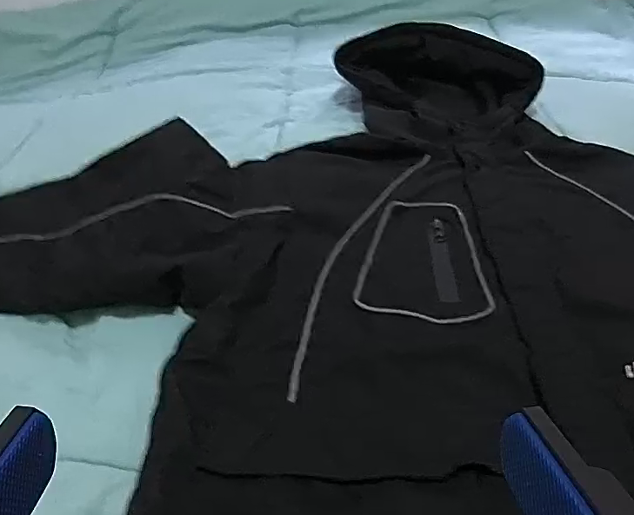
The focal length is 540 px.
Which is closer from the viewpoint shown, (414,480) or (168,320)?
(414,480)

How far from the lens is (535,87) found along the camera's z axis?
630 mm

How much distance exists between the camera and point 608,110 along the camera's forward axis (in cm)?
66.3

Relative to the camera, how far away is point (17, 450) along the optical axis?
86mm

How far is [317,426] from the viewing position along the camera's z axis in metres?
0.299

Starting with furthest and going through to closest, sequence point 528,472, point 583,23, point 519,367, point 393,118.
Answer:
point 583,23, point 393,118, point 519,367, point 528,472

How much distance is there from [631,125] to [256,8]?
0.678 m

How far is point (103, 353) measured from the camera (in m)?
0.365

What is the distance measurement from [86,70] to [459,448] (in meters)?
0.873

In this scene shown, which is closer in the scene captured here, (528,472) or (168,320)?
(528,472)

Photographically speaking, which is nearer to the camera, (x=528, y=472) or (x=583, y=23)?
(x=528, y=472)

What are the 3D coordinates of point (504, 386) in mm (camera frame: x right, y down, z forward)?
(119, 81, 317)

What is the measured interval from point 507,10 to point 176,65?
63.0 cm

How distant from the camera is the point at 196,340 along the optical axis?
1.163 ft

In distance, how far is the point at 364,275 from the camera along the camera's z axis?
411mm

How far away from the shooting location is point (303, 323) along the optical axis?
1.223ft

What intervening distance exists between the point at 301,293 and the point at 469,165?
0.817ft

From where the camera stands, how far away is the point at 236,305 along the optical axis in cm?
37.4

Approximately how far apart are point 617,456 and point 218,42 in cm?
87.1

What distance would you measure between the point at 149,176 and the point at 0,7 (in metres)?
0.843

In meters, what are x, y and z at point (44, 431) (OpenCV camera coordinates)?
(-0.056, 0.037, 0.097)

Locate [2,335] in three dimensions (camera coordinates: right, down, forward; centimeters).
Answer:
(-25.5, 6.5, 38.0)

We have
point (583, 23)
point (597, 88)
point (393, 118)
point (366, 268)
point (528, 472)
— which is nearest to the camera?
point (528, 472)
